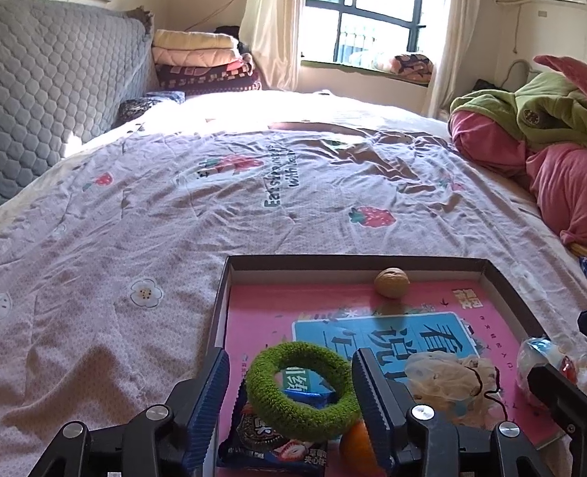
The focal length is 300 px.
1. Determine the additional camera distance of the point at (62,143) over the snack packet at (272,447).
0.524 m.
2. Determine the additional camera distance of the point at (68,103) over the point at (477,415).
0.525 m.
3. Determine the additional camera distance of the point at (338,104) over the point at (243,204).
0.828 m.
4. Determine the additional camera distance of the point at (236,284) over the point at (285,338).
0.051 m.
5. If you stretched a string from the point at (236,284) straight to the snack packet at (272,447), how long would it be?
0.175 m.
